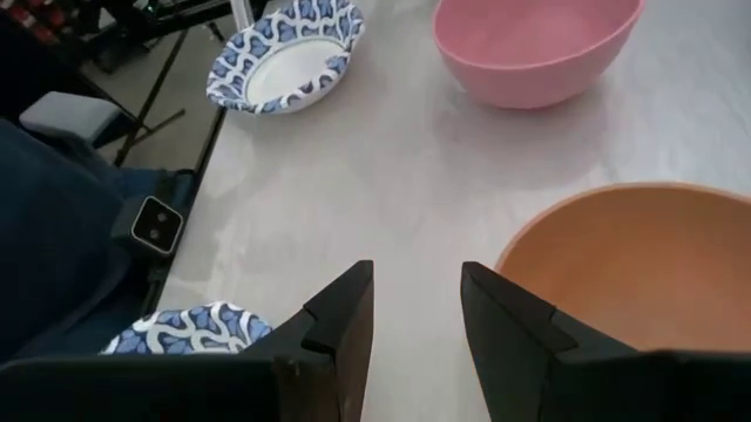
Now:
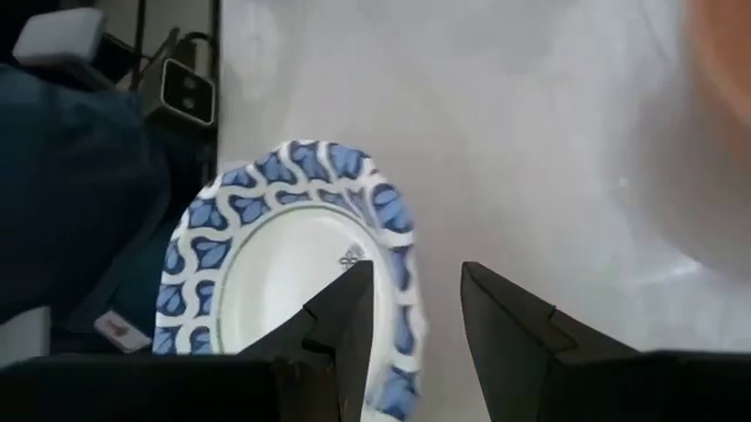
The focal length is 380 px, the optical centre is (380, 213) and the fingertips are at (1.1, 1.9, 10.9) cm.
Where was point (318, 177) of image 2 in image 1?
[237, 336]
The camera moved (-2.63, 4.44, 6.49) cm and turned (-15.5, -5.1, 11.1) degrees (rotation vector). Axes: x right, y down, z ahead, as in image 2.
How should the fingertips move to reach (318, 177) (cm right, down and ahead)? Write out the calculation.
Match in image 1: (237, 336)
Lens distortion: small
Without the rotation = (237, 336) rotated by (15.5, 5.1, -11.1) degrees = (296, 248)
Disparity in y = 248 − 177 = 71 px
Pixels from centre = 248 − 213 = 35 px
Depth = (focal length × move down − pixels from centre × move ahead) ÷ disparity = (380 × 4.44 − 35 × 6.49) ÷ 71 = (1687.2 − 227.15) ÷ 71 = 1460.05 ÷ 71 = 20.6 cm
Right of the camera = (x − centre x) × depth ÷ focal length = (318 − 380) × 20.6 ÷ 380 = -3.4 cm
Down from the camera = (y − centre y) × depth ÷ focal length = (177 − 213) × 20.6 ÷ 380 = -2.0 cm
Offset = (right, down, depth) − fingertips = (-3.4, -2.0, 20.6) − (1.1, 1.9, 10.9) = (-4.5, -3.9, 9.7) cm
Between the fingers? no
